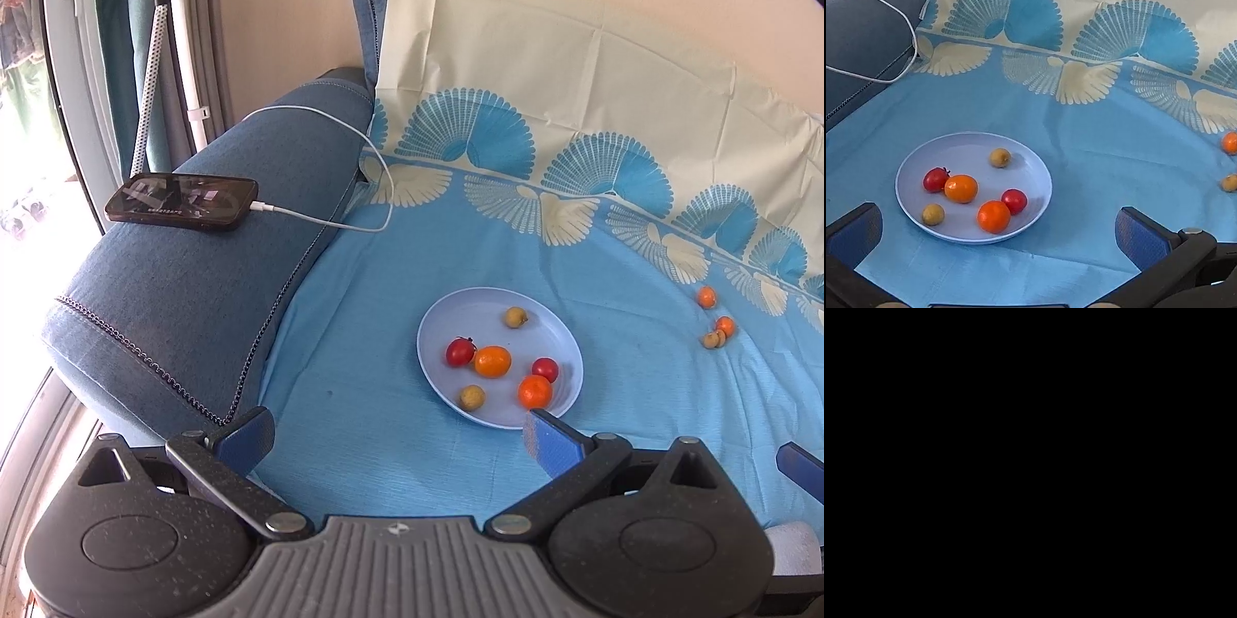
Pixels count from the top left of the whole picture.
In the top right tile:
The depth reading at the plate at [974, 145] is 51.1 centimetres.
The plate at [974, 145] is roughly 19.2 centimetres across.
